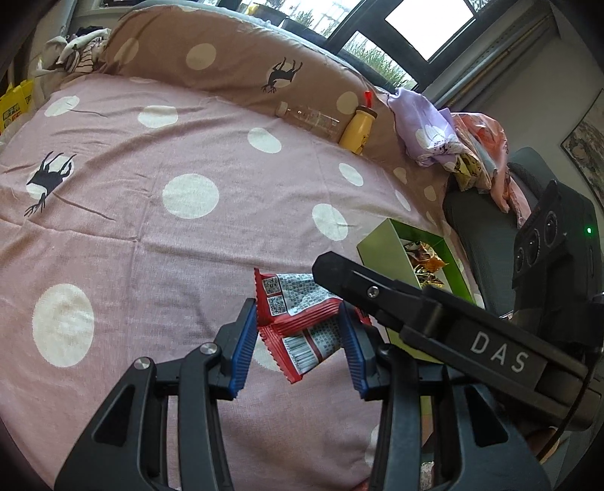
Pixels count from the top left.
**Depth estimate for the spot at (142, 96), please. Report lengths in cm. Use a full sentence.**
The depth of the spot at (142, 96) is 27 cm.

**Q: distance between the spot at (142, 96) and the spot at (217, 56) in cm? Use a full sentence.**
The real-world distance between the spot at (142, 96) and the spot at (217, 56) is approximately 21 cm.

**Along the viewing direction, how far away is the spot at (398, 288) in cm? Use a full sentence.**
The spot at (398, 288) lies at roughly 8 cm from the camera.

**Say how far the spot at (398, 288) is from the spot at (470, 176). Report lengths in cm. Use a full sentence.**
The 3D distance between the spot at (398, 288) and the spot at (470, 176) comes to 93 cm.

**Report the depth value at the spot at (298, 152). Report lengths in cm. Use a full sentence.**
The depth at the spot at (298, 152) is 42 cm.

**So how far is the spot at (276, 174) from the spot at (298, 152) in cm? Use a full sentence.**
The spot at (276, 174) and the spot at (298, 152) are 11 cm apart.

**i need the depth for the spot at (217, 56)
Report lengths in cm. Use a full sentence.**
The distance from the camera to the spot at (217, 56) comes out to 36 cm.

